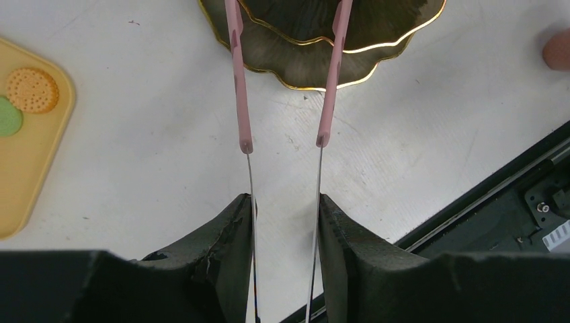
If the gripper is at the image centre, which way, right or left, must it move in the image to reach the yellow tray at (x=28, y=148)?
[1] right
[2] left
[2] left
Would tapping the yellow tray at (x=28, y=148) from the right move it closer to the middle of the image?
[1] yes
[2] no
[2] no
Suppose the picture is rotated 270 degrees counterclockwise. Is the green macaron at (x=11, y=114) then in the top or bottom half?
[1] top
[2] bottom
[1] top
